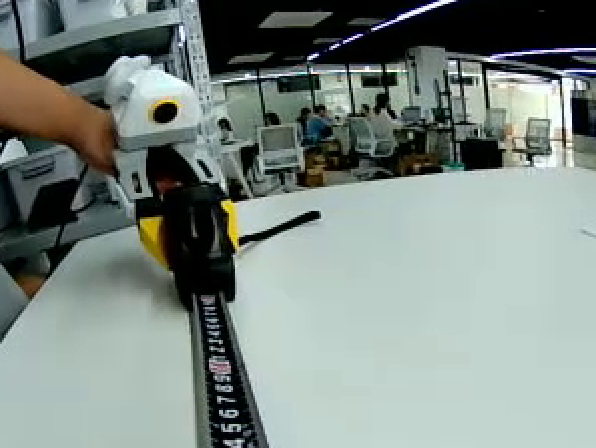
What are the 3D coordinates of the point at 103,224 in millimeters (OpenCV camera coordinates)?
(-528, -17, 1082)

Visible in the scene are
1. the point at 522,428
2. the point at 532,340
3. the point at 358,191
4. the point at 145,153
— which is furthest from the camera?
the point at 358,191

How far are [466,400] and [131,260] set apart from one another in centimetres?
39.9

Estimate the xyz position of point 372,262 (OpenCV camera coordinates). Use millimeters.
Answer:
(62, 31, 352)

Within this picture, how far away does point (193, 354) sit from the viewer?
0.741ft

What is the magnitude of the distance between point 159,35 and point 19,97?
95.2 cm

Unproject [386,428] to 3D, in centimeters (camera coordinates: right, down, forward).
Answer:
(3.7, 8.0, 15.4)

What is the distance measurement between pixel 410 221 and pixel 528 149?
5.383 m

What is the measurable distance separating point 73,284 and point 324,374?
0.327 meters

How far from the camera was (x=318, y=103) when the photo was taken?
5.976 meters

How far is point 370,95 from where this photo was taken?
19.745ft

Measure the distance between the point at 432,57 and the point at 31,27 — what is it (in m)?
5.742

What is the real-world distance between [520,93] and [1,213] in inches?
258.46

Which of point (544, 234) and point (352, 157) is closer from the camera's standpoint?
point (544, 234)

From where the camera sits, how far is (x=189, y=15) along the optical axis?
1040mm

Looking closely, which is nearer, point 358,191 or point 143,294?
point 143,294

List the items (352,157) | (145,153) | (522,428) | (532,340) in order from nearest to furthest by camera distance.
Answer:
(522,428), (532,340), (145,153), (352,157)

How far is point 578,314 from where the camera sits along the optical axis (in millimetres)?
226

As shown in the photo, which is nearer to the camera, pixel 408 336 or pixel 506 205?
pixel 408 336

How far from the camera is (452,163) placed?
4.606m

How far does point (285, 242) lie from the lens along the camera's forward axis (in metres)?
0.443

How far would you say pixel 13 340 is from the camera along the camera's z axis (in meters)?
0.279

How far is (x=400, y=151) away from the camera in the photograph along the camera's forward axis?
5.265 metres
